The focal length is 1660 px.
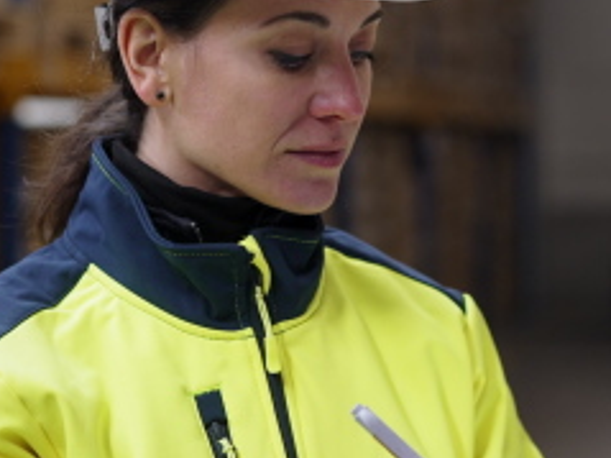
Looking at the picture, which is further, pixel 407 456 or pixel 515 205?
pixel 515 205

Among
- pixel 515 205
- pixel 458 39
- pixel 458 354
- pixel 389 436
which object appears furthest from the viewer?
pixel 515 205

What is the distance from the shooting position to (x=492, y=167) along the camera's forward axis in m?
13.5

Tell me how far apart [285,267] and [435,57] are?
917cm

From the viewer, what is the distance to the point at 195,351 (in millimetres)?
1497

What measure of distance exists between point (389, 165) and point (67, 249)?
8271 millimetres

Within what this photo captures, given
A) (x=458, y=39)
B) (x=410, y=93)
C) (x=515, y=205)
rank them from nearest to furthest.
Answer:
(x=410, y=93) < (x=458, y=39) < (x=515, y=205)

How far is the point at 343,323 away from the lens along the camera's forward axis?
1611mm

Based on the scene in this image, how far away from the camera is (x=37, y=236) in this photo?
1866 millimetres

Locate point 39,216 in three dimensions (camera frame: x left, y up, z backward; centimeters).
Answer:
(29, 1, -181)

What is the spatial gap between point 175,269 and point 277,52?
22cm

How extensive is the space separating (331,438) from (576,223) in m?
13.1

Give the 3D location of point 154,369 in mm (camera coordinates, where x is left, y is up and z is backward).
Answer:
(132, -123, -1472)

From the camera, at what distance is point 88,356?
148cm

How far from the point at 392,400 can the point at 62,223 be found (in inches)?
17.4

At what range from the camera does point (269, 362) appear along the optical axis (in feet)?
4.96

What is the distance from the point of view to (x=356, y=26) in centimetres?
154

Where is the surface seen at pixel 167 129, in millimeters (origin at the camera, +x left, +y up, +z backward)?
(131, 95, -1592)

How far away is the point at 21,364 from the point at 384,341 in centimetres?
37

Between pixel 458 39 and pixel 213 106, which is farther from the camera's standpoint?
pixel 458 39

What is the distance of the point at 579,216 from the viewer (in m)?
14.4

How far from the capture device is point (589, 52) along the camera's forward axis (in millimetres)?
14442
